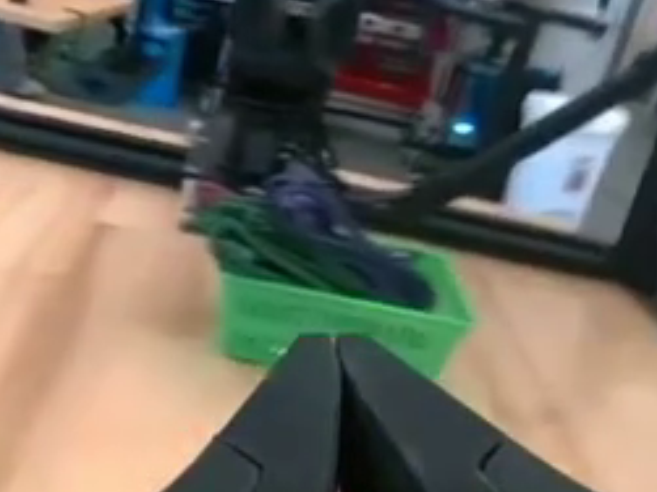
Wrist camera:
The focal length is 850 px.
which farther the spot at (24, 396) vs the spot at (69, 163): the spot at (69, 163)
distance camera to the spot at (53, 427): 36.6 cm
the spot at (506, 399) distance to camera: 48.4 cm
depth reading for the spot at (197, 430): 39.0 cm
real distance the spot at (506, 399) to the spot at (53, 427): 24.9 cm
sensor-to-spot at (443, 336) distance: 49.6 cm
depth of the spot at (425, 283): 50.7 cm
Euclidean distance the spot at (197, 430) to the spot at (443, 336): 16.8 cm
